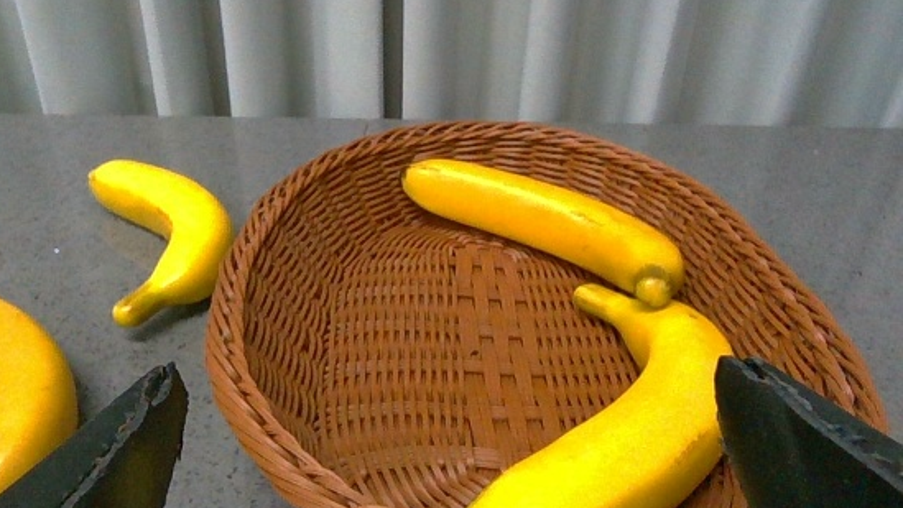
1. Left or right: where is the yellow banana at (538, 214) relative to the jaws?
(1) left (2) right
2
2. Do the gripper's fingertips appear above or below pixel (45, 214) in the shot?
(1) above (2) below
2
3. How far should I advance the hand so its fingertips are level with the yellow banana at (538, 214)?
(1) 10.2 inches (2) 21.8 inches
1
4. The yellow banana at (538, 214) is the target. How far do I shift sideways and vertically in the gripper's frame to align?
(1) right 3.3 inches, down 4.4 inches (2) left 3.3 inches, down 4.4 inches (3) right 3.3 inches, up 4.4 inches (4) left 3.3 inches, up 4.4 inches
1
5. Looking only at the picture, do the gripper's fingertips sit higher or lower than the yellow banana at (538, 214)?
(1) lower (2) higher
1
